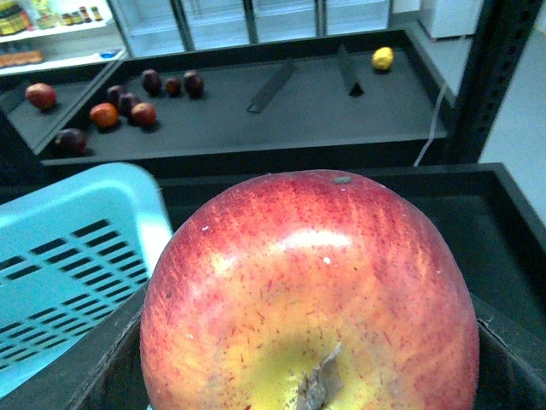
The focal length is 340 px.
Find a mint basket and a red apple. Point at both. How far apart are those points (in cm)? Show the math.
Mint basket: at (77, 248), depth ≈ 24.8 cm
Red apple: at (311, 299), depth ≈ 5.5 cm
Gap in the image plane ≈ 15.1 cm
Depth gap = 24.8 − 5.5 = 19.3 cm
Total distance = √(gap in the image plane² + depth gap²) = √(15.1² + 19.3²) = 24.5 cm
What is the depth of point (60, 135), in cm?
101.3
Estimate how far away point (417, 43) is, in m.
1.197
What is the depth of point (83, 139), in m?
1.034
